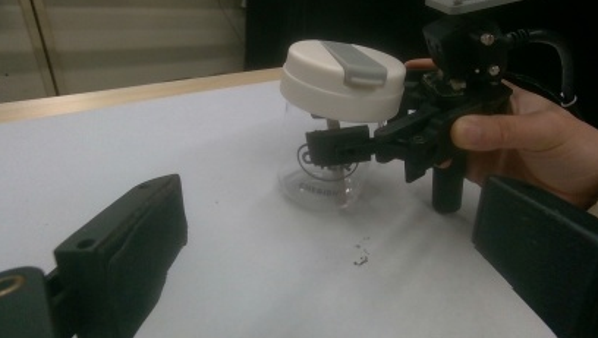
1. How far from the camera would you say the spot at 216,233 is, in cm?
22.0cm.
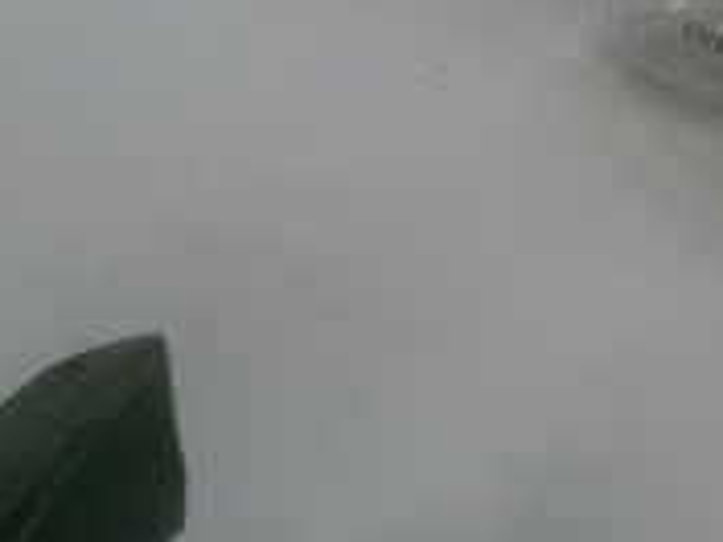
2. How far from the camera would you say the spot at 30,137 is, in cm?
22.0cm.
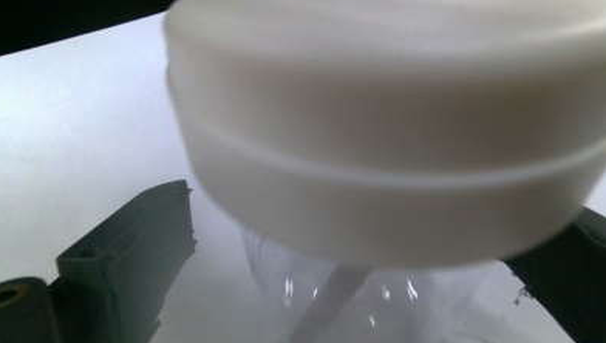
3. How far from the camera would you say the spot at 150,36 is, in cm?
37.1cm.
